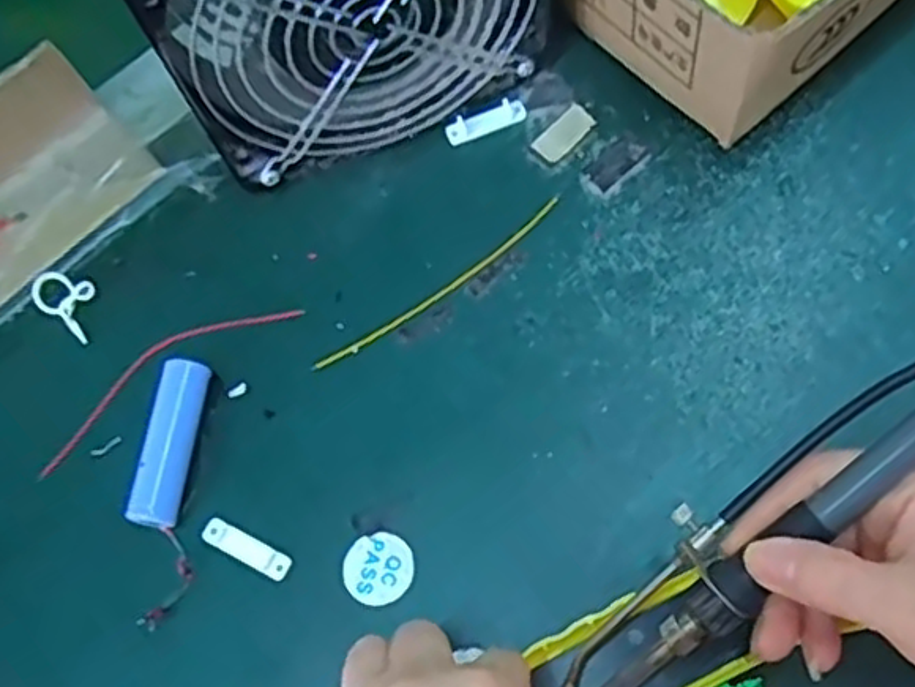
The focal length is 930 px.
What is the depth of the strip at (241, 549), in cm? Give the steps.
Endpoints: (204, 527), (288, 573)
True size ≈ 3.8 cm
Apparent size = √((288 - 204)² + (573 - 527)²) = 96 px
Distance from the camera = focal length · true size / apparent size = 930 · 3.8 / 96 = 36.8 cm
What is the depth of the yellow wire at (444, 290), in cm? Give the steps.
Endpoints: (313, 370), (558, 201)
True size ≈ 12.7 cm
Apparent size = √((558 - 313)² + (370 - 201)²) = 298 px
Distance from the camera = focal length · true size / apparent size = 930 · 12.7 / 298 = 39.6 cm
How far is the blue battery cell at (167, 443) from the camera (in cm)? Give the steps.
Endpoints: (191, 360), (149, 527)
True size ≈ 6.9 cm
Apparent size = √((191 - 149)² + (527 - 360)²) = 172 px
Distance from the camera = focal length · true size / apparent size = 930 · 6.9 / 172 = 37.3 cm
